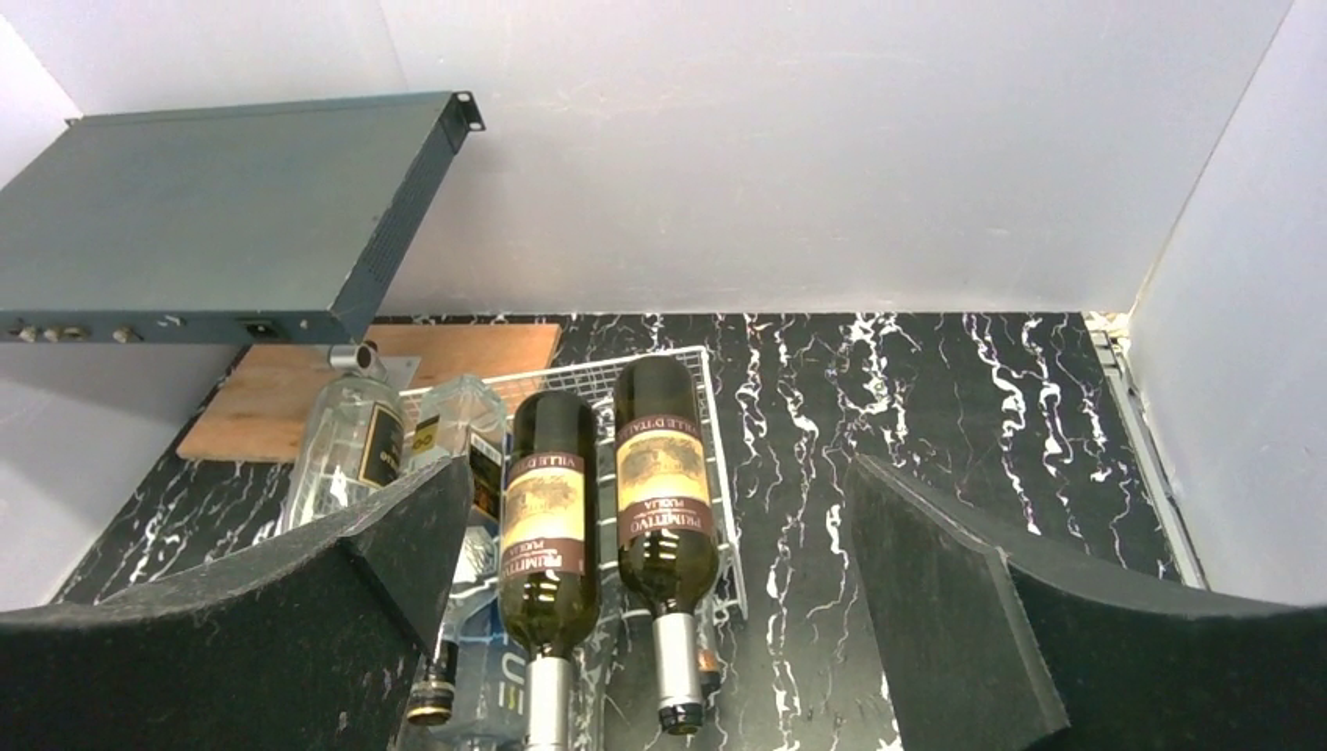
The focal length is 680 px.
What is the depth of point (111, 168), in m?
0.65
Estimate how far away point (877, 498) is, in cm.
12.8
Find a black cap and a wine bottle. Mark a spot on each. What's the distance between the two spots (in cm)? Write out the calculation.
Black cap: pixel (684, 715), depth ~ 41.4 cm
Wine bottle: pixel (665, 515), depth ~ 47.9 cm
Offset in the image plane ~ 11.1 cm
Depth offset = 47.9 - 41.4 = 6.5 cm
Total distance = sqrt(offset in the image plane**2 + depth offset**2) = sqrt(11.1**2 + 6.5**2) = 12.9 cm
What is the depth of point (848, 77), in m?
0.63
